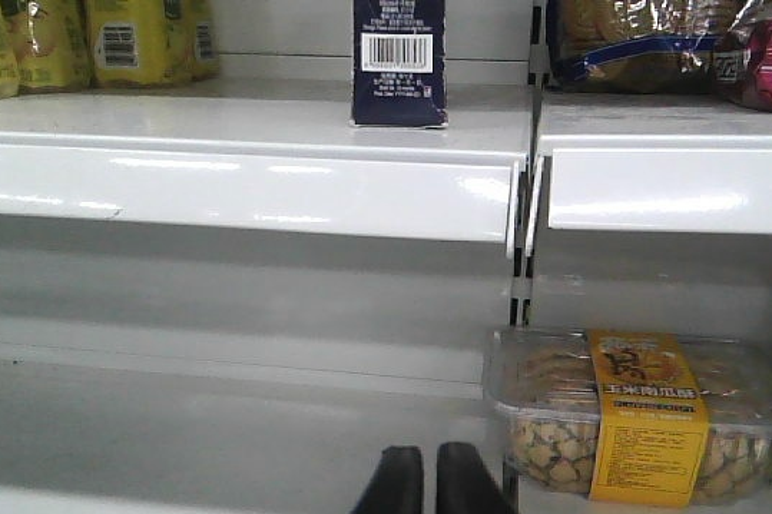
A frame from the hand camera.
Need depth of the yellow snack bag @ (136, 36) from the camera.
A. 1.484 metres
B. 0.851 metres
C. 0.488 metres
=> C. 0.488 metres
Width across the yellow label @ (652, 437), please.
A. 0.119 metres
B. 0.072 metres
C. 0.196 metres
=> B. 0.072 metres
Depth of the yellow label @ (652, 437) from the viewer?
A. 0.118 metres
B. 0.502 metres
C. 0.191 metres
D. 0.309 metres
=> B. 0.502 metres
